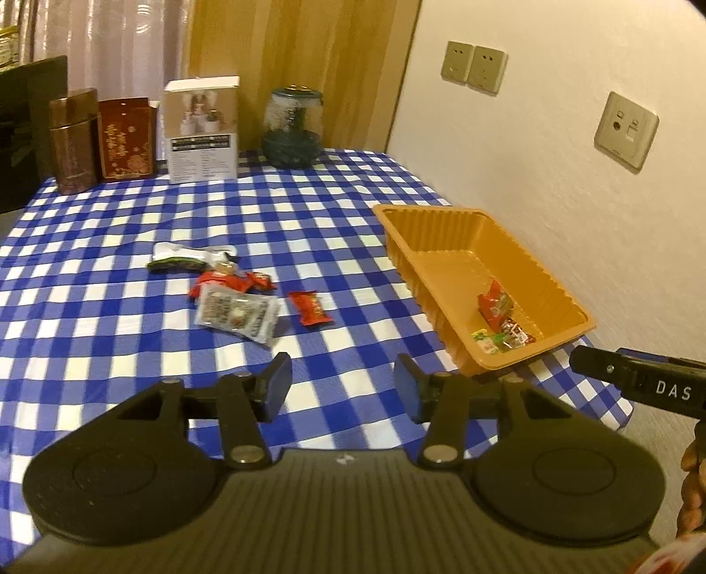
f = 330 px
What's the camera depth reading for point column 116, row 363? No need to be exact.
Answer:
about 10 in
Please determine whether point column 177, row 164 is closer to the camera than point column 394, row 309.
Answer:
no
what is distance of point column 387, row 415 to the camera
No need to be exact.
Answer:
about 11 in
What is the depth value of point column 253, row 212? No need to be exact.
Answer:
about 20 in
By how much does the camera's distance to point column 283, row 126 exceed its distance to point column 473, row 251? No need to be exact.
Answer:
about 3 in
